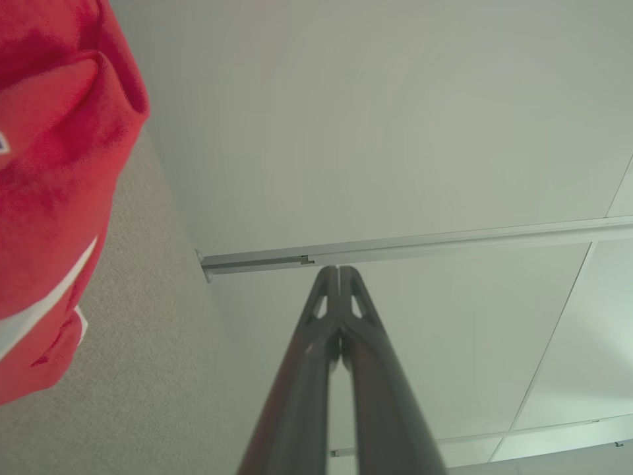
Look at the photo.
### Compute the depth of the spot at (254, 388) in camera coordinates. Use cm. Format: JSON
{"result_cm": 104.5}

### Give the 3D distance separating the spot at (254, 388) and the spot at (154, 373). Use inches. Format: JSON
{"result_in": 33.1}

